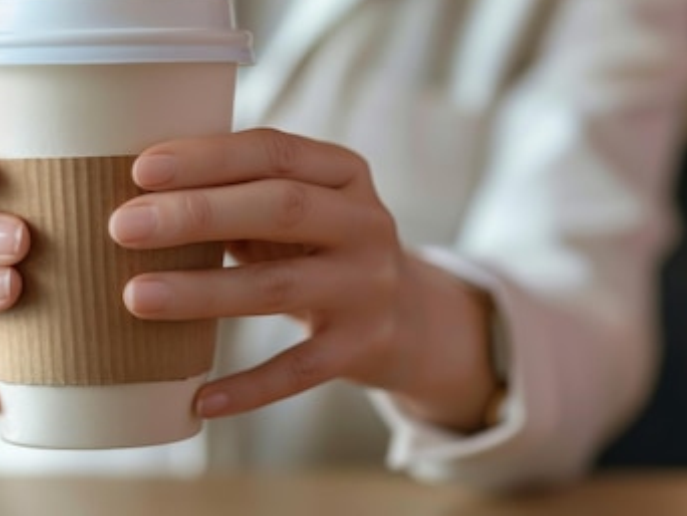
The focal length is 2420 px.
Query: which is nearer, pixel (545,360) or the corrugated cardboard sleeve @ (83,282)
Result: The corrugated cardboard sleeve @ (83,282) sits closer.
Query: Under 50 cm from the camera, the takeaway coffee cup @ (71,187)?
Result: no
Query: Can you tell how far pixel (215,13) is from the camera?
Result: Depth: 69.2 cm.
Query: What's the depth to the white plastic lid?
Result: Somewhere near 67.0 cm.
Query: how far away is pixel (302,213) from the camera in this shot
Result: Its depth is about 71.3 cm.
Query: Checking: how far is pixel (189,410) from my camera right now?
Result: I'd estimate 71.8 cm.
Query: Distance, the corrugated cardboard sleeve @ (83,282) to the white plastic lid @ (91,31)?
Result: I'd say 7.3 cm.
